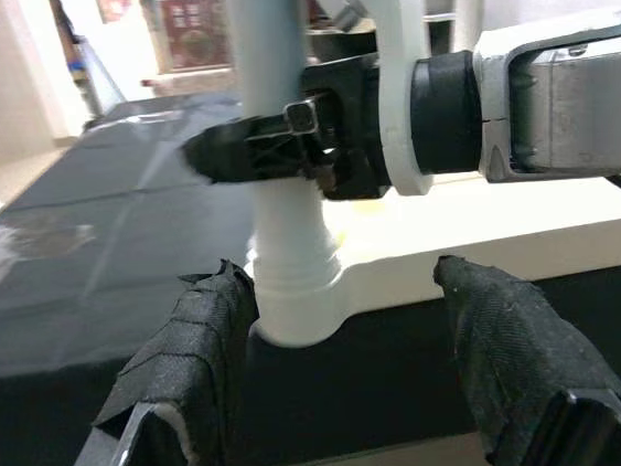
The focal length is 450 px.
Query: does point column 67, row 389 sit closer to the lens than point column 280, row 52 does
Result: no
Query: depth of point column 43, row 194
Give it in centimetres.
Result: 49.0 centimetres
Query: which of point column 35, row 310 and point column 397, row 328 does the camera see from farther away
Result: point column 35, row 310
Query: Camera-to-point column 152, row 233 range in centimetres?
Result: 37.2 centimetres
